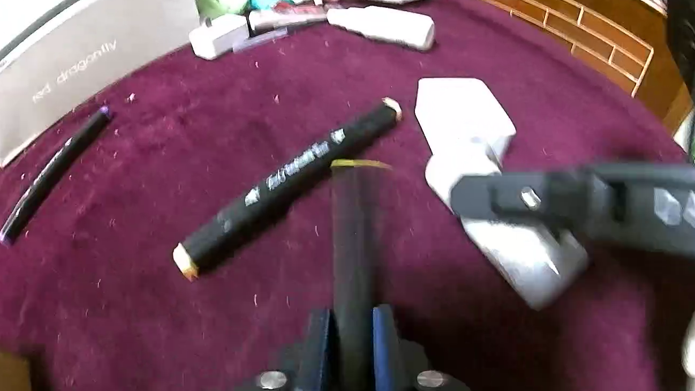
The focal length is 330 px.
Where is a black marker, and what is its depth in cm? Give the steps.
Pixel: (281, 187)
Opposite edges: (276, 170), (296, 196)
Span in pixels = sqrt((296 - 276)^2 + (196 - 170)^2) = 33 px
Actual span ≈ 1.6 cm
Depth = focal length * actual span / span in pixels = 330 * 1.6 / 33 = 16.0 cm
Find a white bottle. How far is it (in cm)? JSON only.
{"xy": [391, 25], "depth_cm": 23.5}
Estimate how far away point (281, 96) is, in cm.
21.3
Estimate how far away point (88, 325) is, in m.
0.127
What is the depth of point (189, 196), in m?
0.169
